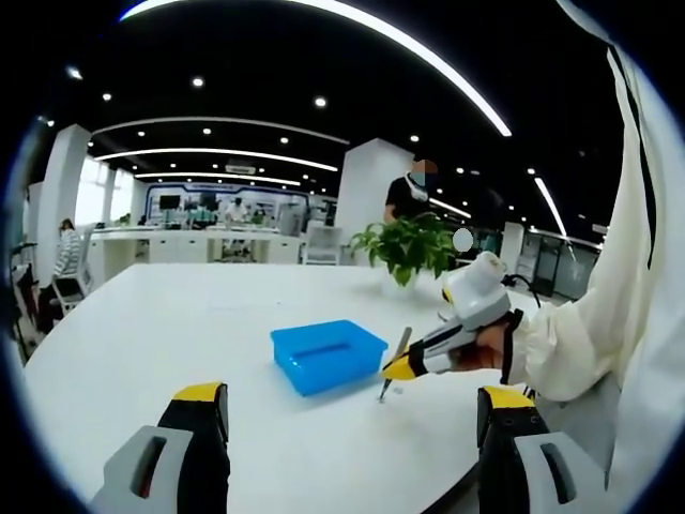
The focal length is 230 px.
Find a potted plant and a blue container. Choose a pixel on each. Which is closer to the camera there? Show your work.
Potted plant: pixel (414, 245), depth ~ 73.4 cm
Blue container: pixel (324, 356), depth ~ 39.6 cm
Compare the depths: 39.6 < 73.4
Closer: blue container
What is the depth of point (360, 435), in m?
0.229
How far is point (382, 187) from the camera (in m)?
3.174
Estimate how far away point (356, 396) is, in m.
0.303
